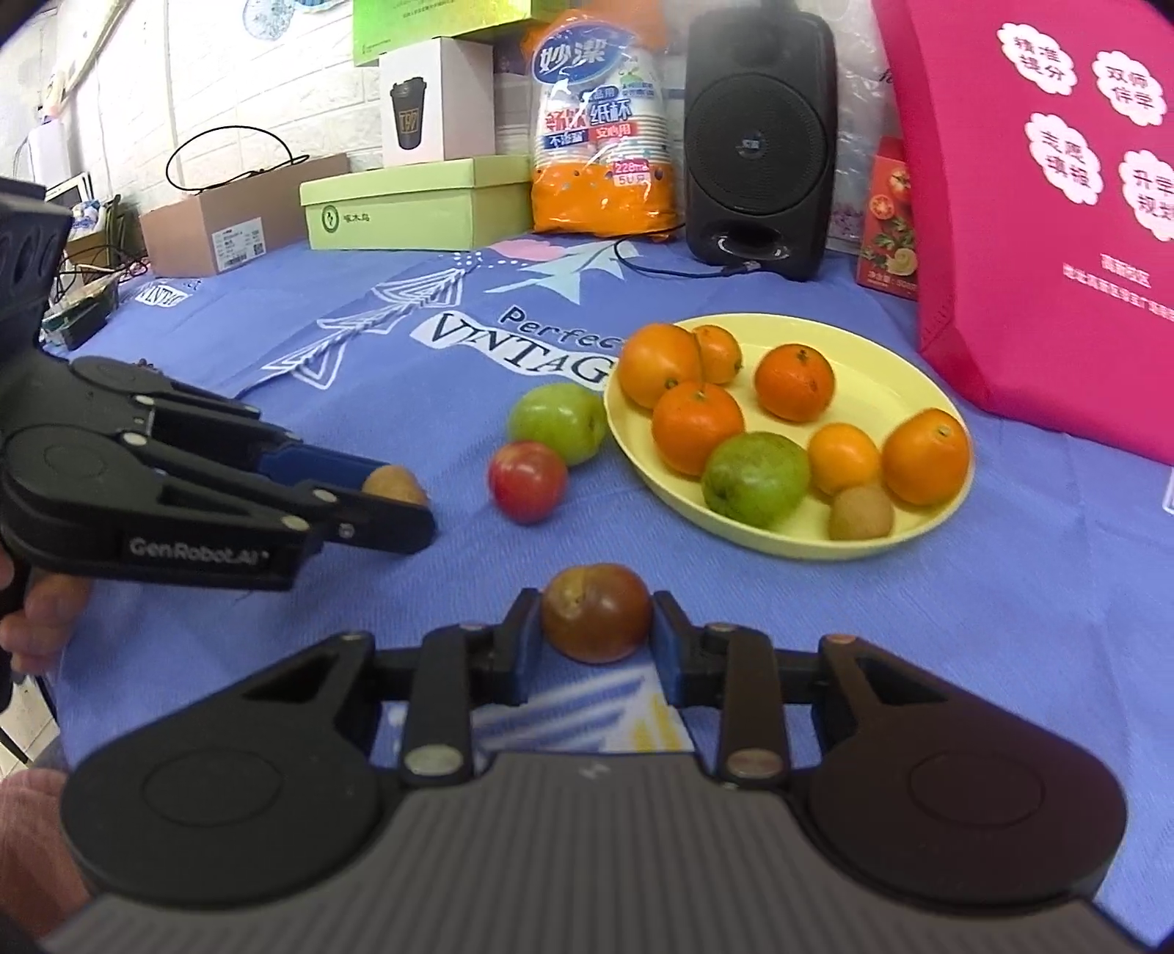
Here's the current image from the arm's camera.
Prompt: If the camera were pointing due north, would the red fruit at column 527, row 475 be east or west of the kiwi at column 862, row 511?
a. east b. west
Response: b.

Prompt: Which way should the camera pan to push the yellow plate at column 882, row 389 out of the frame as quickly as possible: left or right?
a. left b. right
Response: a.

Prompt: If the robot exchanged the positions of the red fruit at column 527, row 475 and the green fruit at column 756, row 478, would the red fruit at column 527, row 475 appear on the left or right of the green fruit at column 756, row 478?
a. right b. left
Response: a.

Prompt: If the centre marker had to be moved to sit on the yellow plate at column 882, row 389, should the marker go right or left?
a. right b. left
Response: a.

